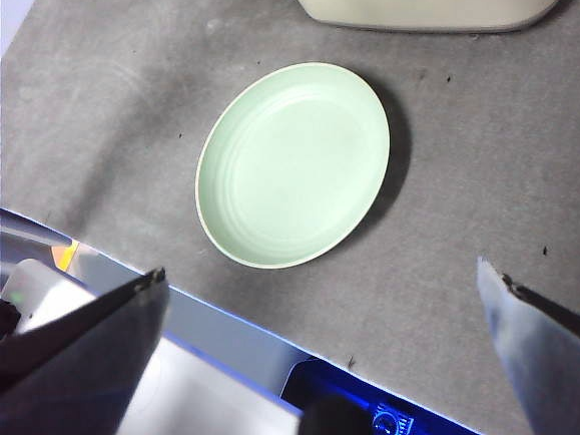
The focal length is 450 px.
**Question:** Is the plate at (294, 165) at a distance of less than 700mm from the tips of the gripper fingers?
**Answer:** yes

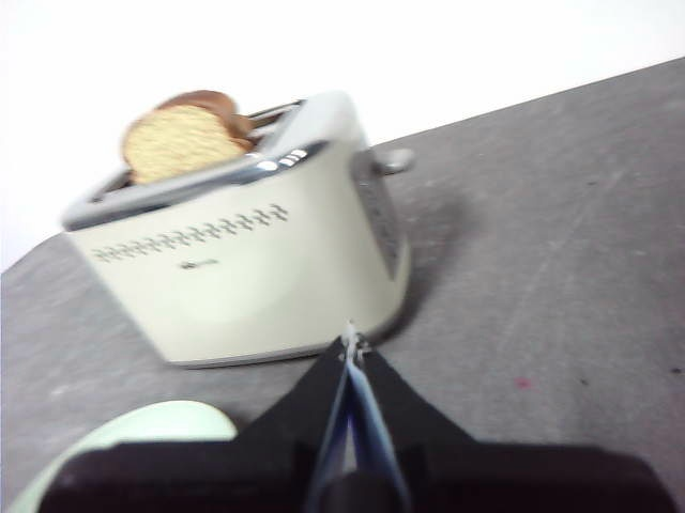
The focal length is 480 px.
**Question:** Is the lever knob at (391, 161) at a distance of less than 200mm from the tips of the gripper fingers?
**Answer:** no

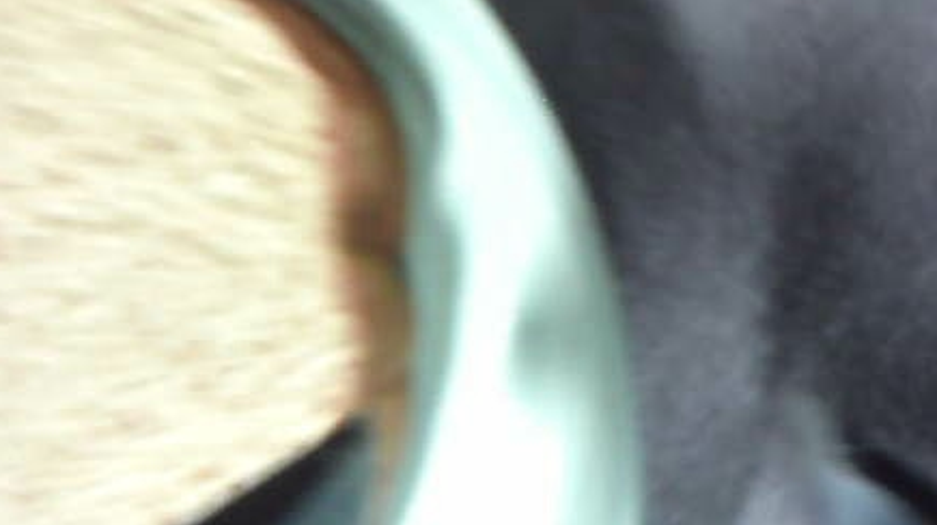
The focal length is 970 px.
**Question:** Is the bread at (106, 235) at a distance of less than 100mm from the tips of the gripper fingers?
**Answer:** yes

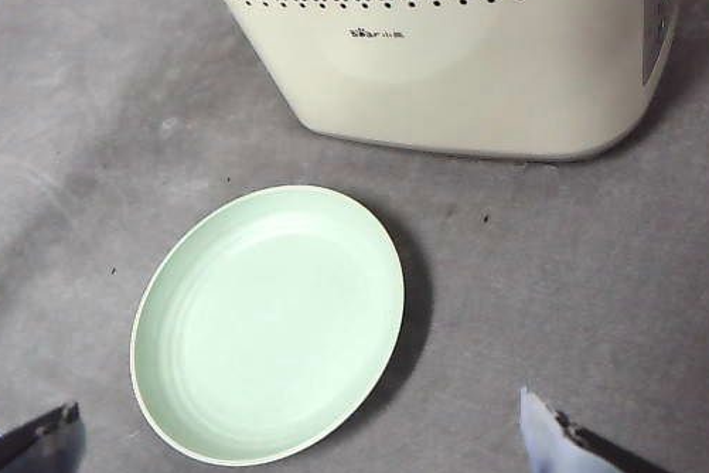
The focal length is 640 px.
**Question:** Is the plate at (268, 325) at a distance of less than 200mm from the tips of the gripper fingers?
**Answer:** no

